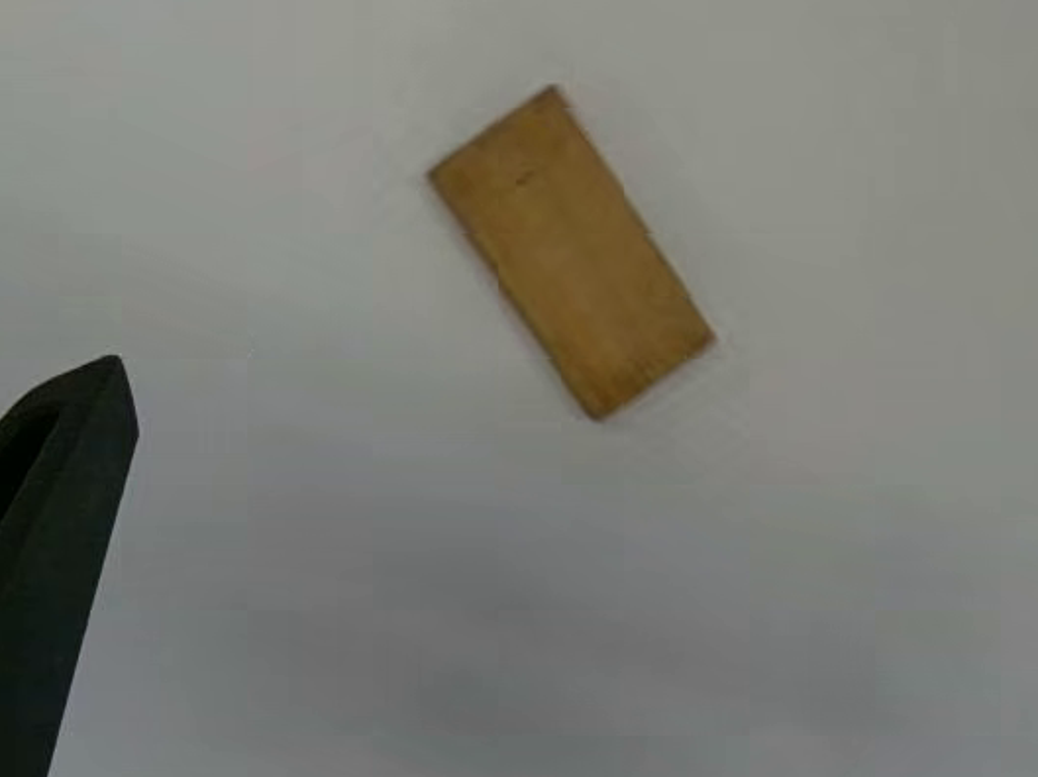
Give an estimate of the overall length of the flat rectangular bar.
about 6.5cm
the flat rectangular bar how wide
about 3.4cm
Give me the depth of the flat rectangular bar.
about 27.0cm
